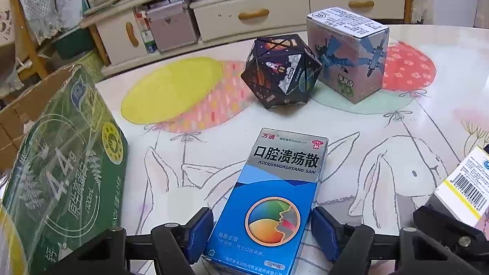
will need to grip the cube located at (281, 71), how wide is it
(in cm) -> 5.4 cm
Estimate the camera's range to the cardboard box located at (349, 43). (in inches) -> 6.5 in
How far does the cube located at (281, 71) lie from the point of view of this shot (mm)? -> 179 mm
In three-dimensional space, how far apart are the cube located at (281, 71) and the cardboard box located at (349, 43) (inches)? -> 2.1 in
